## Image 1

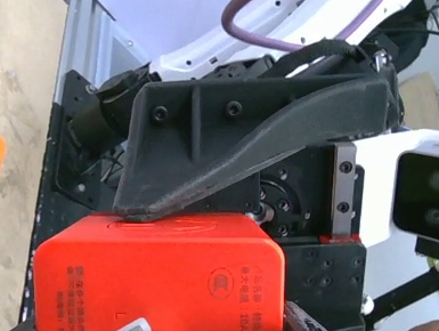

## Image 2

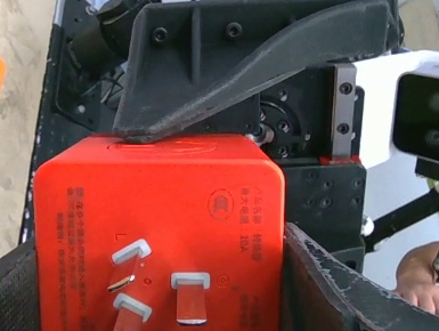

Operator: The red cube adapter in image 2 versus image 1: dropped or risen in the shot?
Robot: risen
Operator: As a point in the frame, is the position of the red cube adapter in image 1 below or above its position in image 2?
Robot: below
